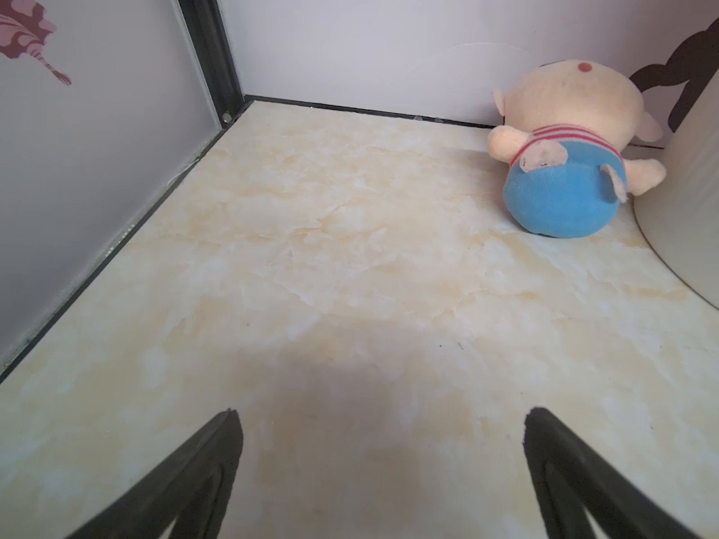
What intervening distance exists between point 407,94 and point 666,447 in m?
0.400

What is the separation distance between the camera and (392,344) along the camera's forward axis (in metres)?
0.195

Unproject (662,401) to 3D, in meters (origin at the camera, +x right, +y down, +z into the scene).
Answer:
(0.182, 0.074, 0.171)

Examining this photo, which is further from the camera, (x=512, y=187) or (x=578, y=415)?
(x=512, y=187)

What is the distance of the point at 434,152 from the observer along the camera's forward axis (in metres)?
0.328

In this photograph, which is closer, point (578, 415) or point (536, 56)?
point (578, 415)

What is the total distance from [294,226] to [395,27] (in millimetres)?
263

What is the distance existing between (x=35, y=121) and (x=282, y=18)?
0.861 feet

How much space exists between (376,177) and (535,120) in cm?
14.9

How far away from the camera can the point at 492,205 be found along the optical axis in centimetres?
27.4

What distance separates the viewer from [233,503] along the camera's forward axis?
5.89 inches

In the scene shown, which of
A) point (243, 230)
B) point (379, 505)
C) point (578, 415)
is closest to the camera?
point (379, 505)

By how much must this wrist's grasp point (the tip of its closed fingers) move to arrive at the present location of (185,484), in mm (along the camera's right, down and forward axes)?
(-47, 1, -19)

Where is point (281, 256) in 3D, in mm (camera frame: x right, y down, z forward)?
(-59, -10, 239)

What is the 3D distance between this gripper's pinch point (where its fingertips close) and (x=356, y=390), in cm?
8.5

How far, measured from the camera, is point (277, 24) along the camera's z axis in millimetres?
363

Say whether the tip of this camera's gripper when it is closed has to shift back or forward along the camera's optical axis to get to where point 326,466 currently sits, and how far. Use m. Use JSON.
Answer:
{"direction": "forward", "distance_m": 0.061}

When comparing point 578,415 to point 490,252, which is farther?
point 490,252

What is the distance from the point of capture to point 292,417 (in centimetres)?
17.1

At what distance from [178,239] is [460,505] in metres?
0.254

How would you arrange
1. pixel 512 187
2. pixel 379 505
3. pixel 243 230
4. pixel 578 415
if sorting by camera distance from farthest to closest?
1. pixel 243 230
2. pixel 512 187
3. pixel 578 415
4. pixel 379 505

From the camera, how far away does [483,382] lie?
18.0 centimetres

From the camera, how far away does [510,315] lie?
207mm

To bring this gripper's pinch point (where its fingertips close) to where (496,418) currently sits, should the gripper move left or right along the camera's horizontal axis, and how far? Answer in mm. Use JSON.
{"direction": "right", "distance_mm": 72}

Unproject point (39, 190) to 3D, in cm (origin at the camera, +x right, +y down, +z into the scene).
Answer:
(-24.6, -5.7, 24.8)

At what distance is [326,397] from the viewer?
0.177 meters

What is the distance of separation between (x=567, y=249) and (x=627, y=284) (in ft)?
0.155
